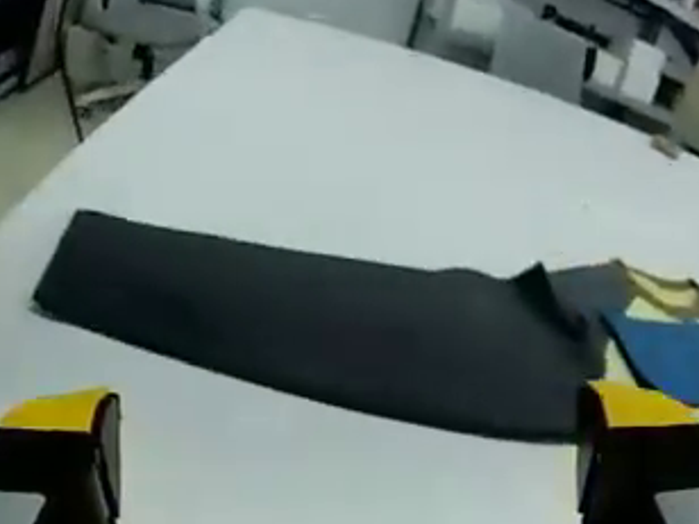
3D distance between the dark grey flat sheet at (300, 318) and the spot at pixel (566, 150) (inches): 22.7
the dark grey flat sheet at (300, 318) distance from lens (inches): 10.1
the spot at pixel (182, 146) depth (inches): 14.5
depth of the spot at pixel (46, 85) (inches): 77.7
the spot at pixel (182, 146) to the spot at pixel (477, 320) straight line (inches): 10.3
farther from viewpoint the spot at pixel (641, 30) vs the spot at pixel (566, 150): spot at pixel (641, 30)
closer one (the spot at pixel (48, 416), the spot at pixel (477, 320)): spot at pixel (48, 416)
